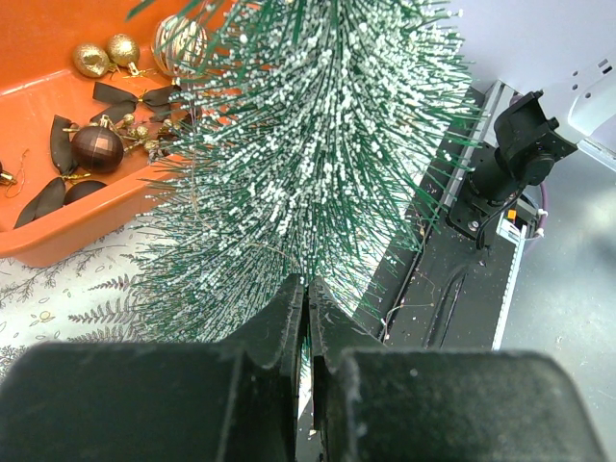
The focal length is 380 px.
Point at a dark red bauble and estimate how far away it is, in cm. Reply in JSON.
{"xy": [96, 149], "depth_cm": 37.0}
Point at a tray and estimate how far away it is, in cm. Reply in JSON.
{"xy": [58, 252], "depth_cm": 32.8}
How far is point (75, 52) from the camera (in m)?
0.43
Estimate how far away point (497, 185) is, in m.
0.52
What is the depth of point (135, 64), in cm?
47.3
